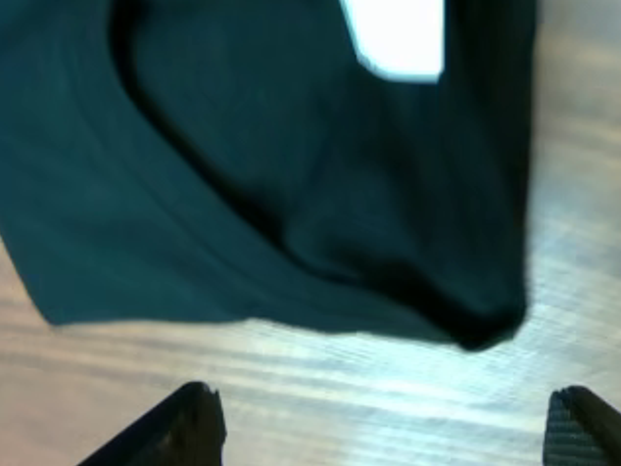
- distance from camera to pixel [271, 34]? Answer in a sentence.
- I'd estimate 22.3 cm.
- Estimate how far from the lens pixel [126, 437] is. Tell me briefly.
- Around 7.9 cm.
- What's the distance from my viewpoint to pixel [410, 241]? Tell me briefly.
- Around 23.5 cm.
